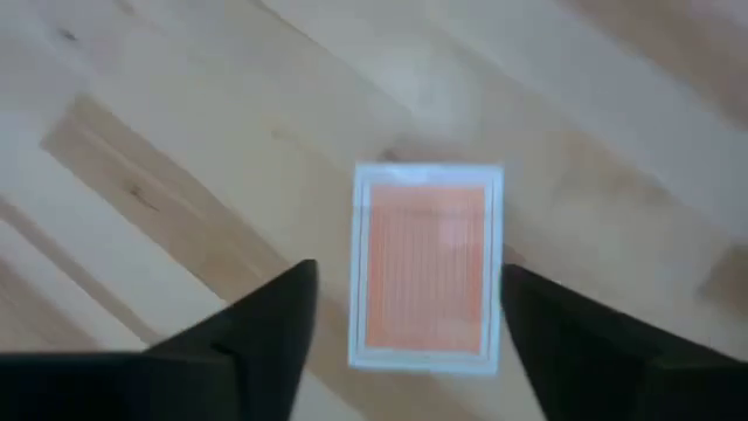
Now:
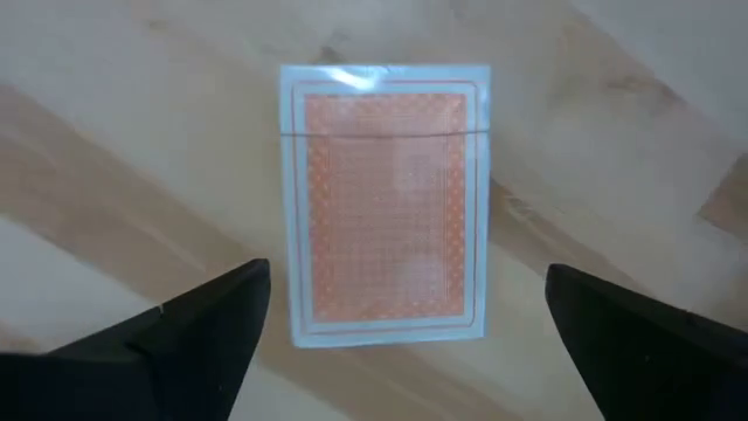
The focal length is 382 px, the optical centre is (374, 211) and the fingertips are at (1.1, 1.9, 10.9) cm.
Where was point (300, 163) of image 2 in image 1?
[364, 232]
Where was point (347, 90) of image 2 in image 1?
[401, 181]
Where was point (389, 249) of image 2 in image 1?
[425, 296]
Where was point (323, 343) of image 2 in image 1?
[372, 364]
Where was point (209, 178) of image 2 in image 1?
[300, 237]
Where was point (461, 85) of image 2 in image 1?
[481, 181]
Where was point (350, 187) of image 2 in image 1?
[398, 250]
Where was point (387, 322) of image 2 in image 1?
[421, 353]
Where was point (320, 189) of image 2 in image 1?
[377, 251]
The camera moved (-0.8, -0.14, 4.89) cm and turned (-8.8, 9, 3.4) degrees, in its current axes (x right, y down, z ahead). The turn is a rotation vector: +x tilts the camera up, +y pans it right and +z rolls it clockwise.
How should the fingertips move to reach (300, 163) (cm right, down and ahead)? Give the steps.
Same point in image 1: (364, 232)
Lens distortion: small, but the shift is too small to rely on once the turn is undone
Estimated depth ~ 11.8 cm
Right of the camera = (x - centre x) * depth / focal length = (300 - 374) * 11.8 / 382 = -2.3 cm
Down from the camera = (y - centre y) * depth / focal length = (163 - 211) * 11.8 / 382 = -1.5 cm
Offset = (right, down, depth) - fingertips = (-2.3, -1.5, 11.8) - (1.1, 1.9, 10.9) = (-3.4, -3.4, 0.9) cm
If I closed now, would that point be between the fingertips? no
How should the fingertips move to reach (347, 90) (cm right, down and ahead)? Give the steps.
Same point in image 1: (401, 181)
Lens distortion: small
Without the rotation = (401, 181) rotated by (8.8, -9, -3.4) degrees = (337, 121)
Parallax in y = 121 - 90 = 31 px
Pixels from centre = 121 - 211 = -90 px
Depth = (focal length * move down - pixels from centre * move ahead) / parallax = (382 * (-0.14) - (-90) * 4.89) / 31 = (-53.48 - (-440.1)) / 31 = 386.62 / 31 = 12.5 cm
Right of the camera = (x - centre x) * depth / focal length = (347 - 374) * 12.5 / 382 = -0.9 cm
Down from the camera = (y - centre y) * depth / focal length = (90 - 211) * 12.5 / 382 = -4.0 cm
Offset = (right, down, depth) - fingertips = (-0.9, -4.0, 12.5) - (1.1, 1.9, 10.9) = (-2.0, -5.9, 1.6) cm
If I closed now, would that point be between the fingertips? no
